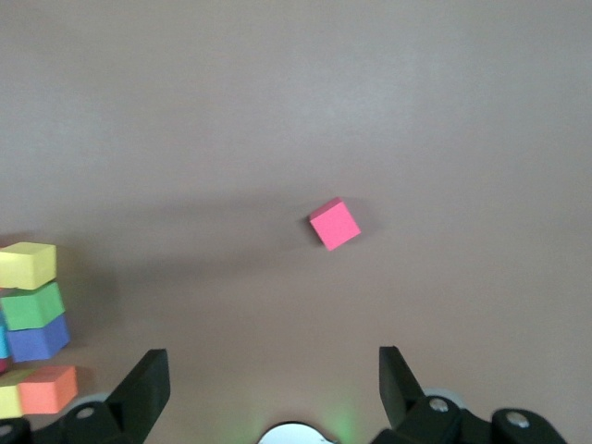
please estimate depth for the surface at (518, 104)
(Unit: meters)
That's 0.58 meters.

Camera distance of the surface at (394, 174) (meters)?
Depth: 0.61 meters.

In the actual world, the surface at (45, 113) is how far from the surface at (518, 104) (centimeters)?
Roughly 78 centimeters in a straight line.

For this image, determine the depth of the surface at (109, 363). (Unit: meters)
0.69 meters from the camera.

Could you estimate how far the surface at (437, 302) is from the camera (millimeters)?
661 millimeters or so.

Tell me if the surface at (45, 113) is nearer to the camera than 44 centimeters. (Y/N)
N

